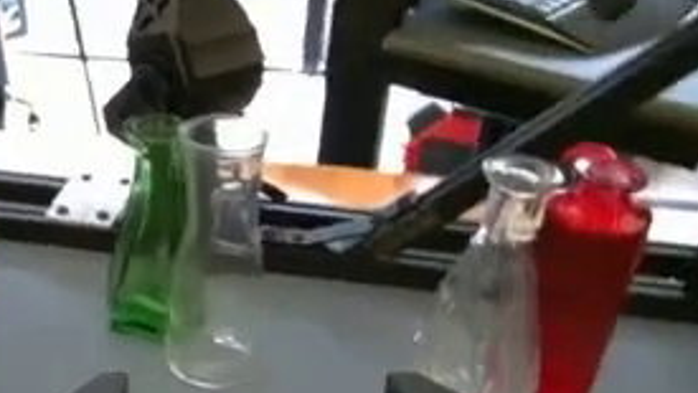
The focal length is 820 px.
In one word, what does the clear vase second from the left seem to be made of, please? Glass
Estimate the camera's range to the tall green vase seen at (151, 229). Roughly 18.3 in.
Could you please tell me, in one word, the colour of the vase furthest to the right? Red
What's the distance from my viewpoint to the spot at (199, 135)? Roughly 16.8 in.
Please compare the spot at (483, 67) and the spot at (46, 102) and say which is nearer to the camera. The spot at (483, 67).
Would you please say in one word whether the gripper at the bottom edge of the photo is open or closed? Open
